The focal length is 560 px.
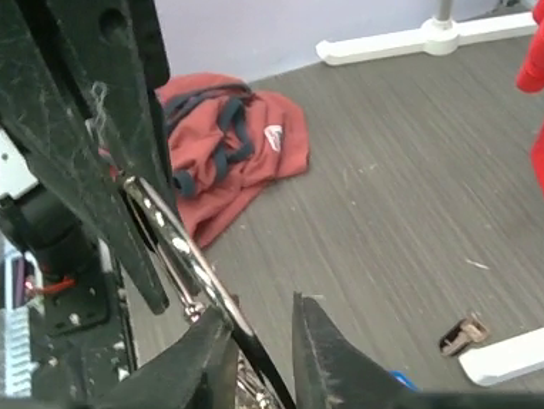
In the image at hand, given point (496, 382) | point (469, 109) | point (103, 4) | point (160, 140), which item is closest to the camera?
point (103, 4)

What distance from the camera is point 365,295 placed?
0.58 m

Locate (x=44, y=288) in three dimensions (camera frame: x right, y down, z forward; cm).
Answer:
(-25.6, 9.5, 62.3)

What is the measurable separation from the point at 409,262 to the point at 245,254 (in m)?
0.18

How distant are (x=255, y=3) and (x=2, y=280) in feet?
1.71

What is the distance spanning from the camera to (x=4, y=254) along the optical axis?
687mm

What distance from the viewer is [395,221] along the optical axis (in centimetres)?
64.7

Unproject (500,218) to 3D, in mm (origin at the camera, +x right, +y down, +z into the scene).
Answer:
(259, 16, 631)

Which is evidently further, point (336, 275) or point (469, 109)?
point (469, 109)

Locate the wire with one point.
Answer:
(174, 241)

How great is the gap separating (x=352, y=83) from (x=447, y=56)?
0.498ft

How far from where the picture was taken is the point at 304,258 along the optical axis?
2.056 feet

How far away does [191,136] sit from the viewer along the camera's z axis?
68.3 cm

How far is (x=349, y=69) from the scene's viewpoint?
2.799 feet

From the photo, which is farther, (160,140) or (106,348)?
(106,348)

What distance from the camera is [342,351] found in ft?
0.33

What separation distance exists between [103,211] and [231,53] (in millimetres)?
770

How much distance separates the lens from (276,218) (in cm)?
67.1
